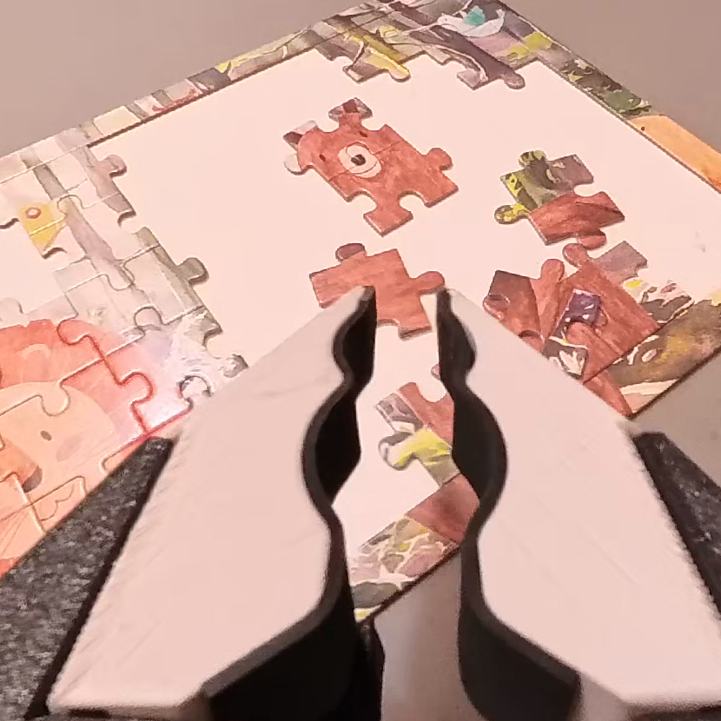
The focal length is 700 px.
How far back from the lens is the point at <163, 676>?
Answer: 2.6 in
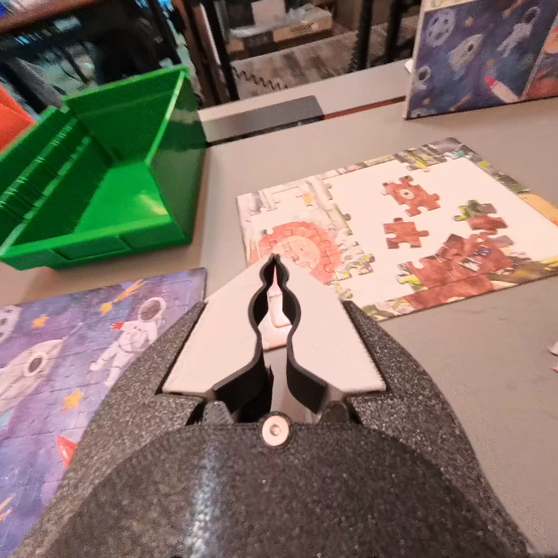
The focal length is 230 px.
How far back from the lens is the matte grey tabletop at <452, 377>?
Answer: 6.4 in
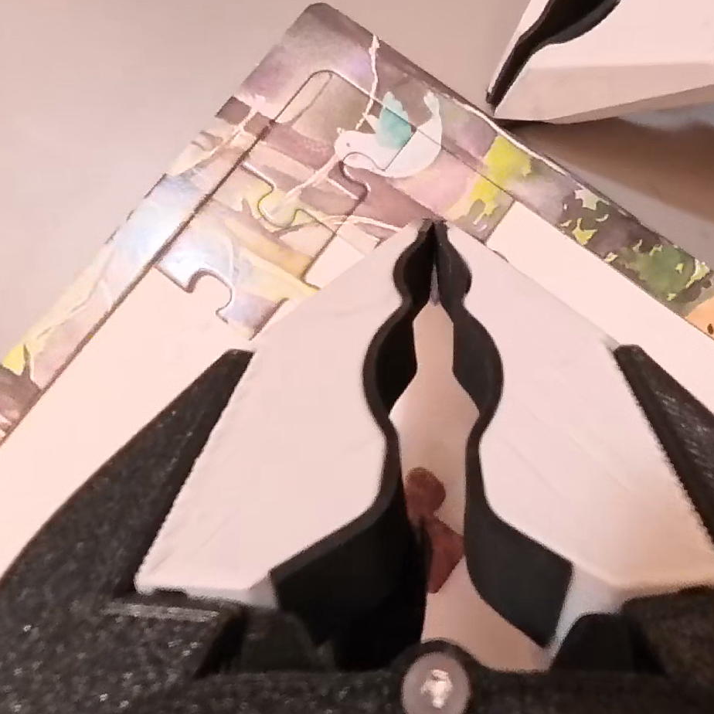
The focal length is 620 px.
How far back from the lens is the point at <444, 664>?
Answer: 2.3 in
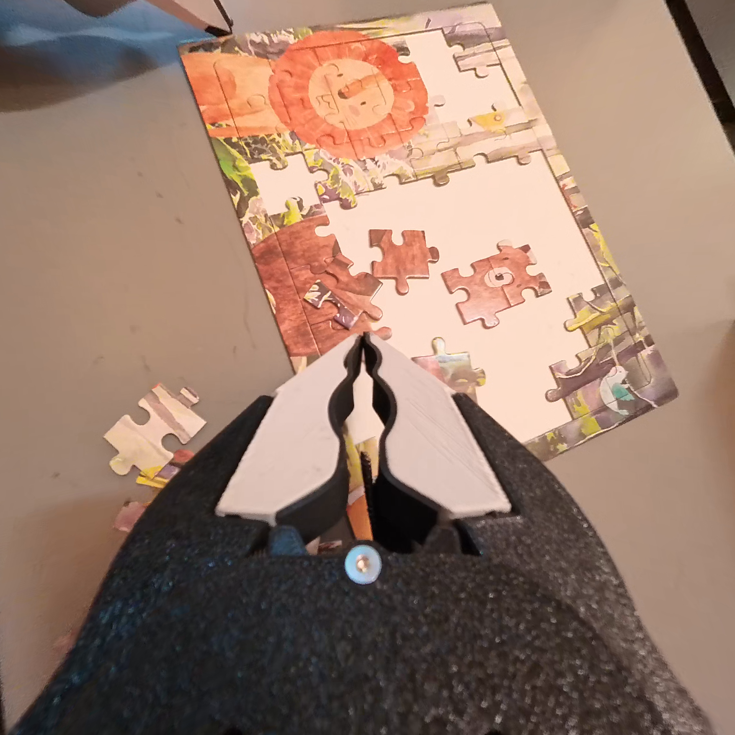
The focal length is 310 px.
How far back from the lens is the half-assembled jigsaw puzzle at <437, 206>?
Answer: 7.5 in
